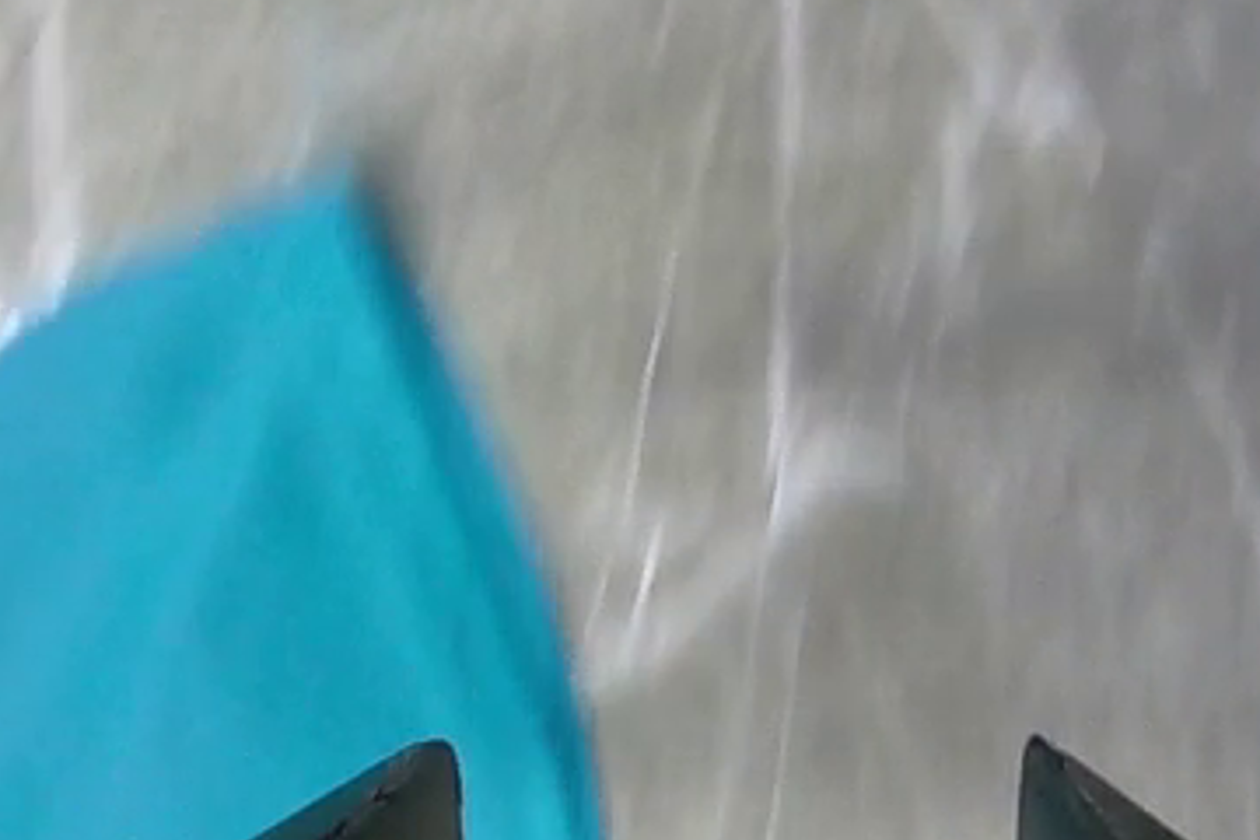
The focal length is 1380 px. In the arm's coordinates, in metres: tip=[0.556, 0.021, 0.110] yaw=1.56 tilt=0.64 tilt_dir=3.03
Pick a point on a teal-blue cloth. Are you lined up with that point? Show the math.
Teal-blue cloth: pixel (197, 561)
Spot straight below the gripper: (717, 593)
Gap right in the picture ~ -0.085 m
Gap up in the picture ~ 0.008 m
Picture right, in the arm's axes = (cos(yaw), sin(yaw)) = (cos(1.56), sin(1.56)) = (0.011, 1.000)
Picture up, in the arm's axes = (-sin(yaw), cos(yaw)) = (-1.000, 0.011)
Move = gap right * picture right + gap up * picture up = -0.085 * (0.011, 1.000) + 0.008 * (-1.000, 0.011) = (-0.009, -0.085) m
New position = tip + move = (0.556, 0.021) + (-0.009, -0.085) = (0.547, -0.064) m
Distance to move = sqrt((-0.009)**2 + (-0.085)**2) = 0.085 m
Lined up (within 0.02 m)? 0.085 >= 0.02, so no
